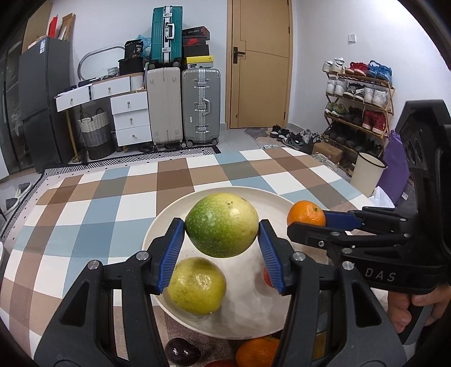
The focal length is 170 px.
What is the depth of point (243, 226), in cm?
10.5
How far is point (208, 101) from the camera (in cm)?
145.5
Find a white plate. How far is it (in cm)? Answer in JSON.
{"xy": [252, 310], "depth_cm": 12.4}
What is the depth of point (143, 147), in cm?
159.2
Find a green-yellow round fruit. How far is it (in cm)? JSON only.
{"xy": [221, 224], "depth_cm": 10.5}
